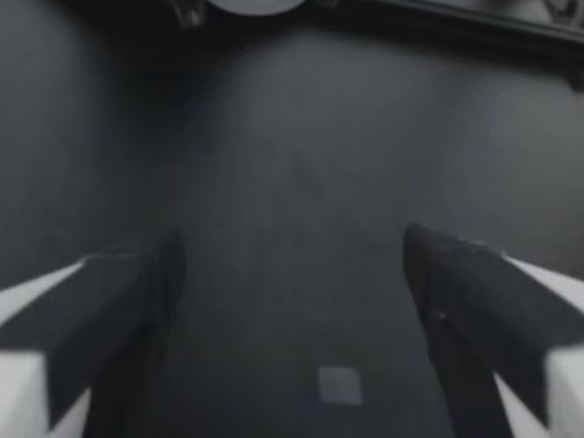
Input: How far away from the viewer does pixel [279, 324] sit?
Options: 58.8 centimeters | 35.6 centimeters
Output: 35.6 centimeters
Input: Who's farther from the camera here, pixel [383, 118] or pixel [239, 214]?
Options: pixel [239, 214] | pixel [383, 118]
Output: pixel [383, 118]
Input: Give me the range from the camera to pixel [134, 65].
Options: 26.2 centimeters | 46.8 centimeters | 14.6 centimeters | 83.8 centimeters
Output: 46.8 centimeters
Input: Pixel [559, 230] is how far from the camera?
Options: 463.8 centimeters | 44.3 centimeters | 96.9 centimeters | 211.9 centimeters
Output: 44.3 centimeters
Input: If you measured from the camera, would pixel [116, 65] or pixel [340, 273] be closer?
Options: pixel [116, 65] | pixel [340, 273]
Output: pixel [340, 273]
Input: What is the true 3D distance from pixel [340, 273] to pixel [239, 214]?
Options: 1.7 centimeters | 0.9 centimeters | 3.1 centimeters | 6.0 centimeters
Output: 6.0 centimeters
